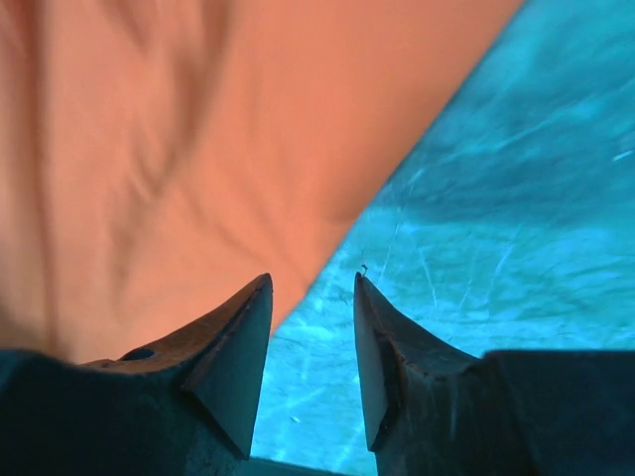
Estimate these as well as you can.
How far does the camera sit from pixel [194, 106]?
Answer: 16.4 cm
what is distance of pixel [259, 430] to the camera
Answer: 31.6 cm
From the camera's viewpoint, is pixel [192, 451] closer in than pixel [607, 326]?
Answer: Yes
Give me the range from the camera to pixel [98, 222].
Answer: 22.1 cm
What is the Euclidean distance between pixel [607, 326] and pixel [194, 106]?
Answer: 20.8 cm
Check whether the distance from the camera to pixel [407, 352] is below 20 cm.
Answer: Yes
